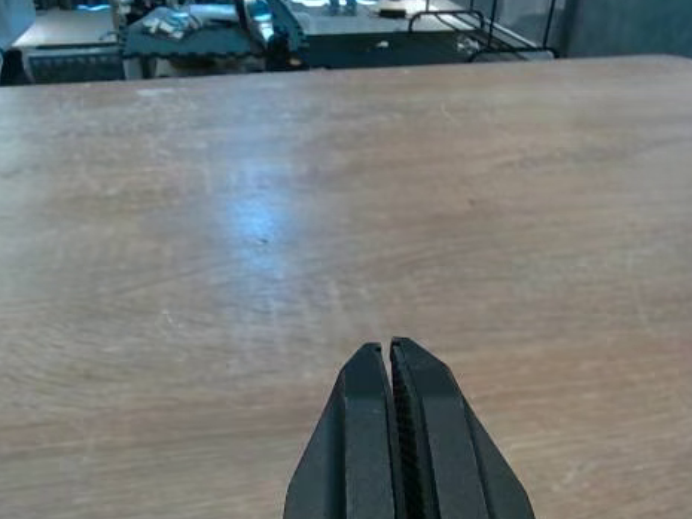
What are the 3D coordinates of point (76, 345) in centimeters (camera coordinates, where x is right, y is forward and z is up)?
(-10.4, 22.7, -3.3)

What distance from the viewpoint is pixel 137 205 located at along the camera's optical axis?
12.98 inches

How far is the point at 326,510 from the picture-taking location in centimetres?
6.9

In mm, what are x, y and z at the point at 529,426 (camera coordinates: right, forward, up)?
(62, 203, -56)

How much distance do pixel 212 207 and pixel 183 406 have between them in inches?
5.95

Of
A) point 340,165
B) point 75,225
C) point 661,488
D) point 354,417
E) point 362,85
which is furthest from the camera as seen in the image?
point 362,85

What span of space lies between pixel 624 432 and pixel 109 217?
26.0 centimetres

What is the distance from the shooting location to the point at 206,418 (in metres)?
0.199

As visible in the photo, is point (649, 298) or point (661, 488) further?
point (649, 298)

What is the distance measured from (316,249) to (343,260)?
1.7 cm

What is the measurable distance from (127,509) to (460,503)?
13.2 centimetres

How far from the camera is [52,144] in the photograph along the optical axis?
40.2 cm

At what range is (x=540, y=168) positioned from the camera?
0.391 meters

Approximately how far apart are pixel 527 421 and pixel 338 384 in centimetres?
13.5

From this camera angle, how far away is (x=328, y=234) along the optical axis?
308mm

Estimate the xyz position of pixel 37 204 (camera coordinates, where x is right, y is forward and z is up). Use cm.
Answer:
(-17.2, 32.9, 3.0)

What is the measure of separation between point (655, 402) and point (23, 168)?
0.363 meters

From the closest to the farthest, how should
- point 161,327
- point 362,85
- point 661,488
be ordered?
point 661,488
point 161,327
point 362,85

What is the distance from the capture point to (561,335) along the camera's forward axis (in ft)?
0.807

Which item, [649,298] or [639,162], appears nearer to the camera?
[649,298]

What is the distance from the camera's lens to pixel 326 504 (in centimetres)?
7.0

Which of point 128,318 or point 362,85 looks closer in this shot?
point 128,318

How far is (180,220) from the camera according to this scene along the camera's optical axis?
316mm
